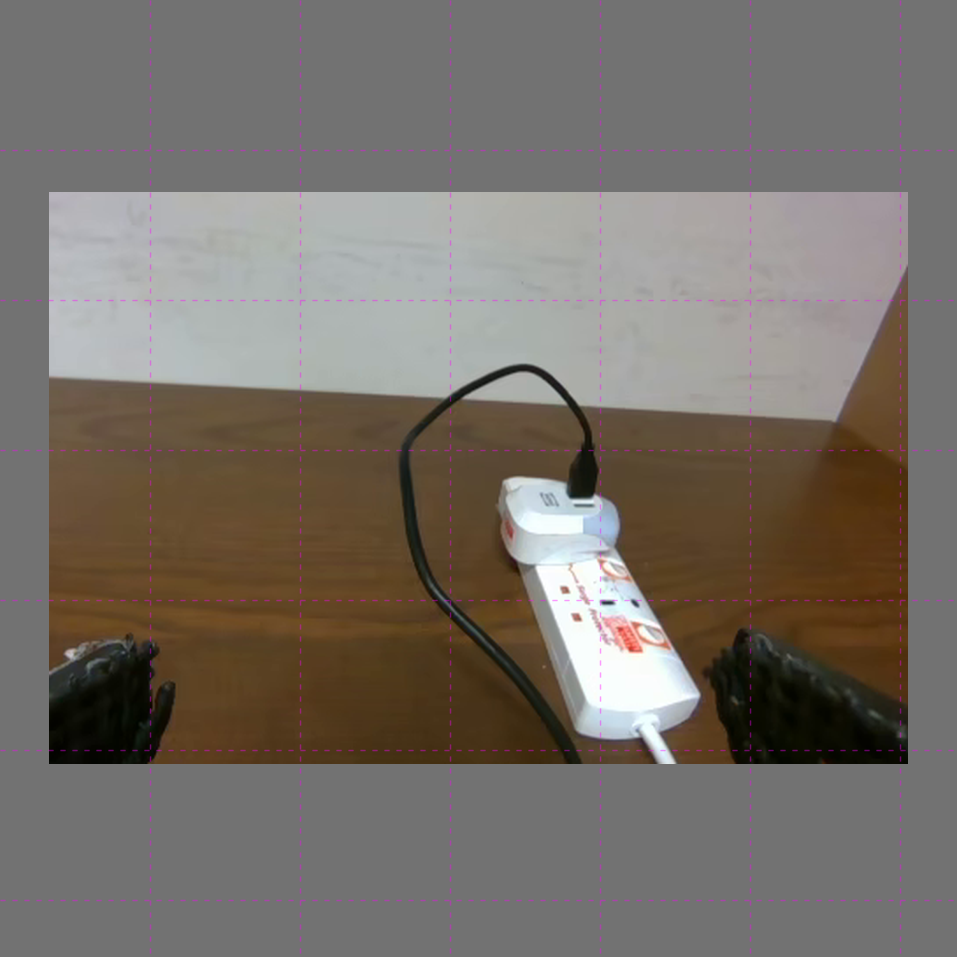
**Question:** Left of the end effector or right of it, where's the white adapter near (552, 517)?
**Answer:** Right

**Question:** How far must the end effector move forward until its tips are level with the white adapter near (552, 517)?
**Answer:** 23.1 cm

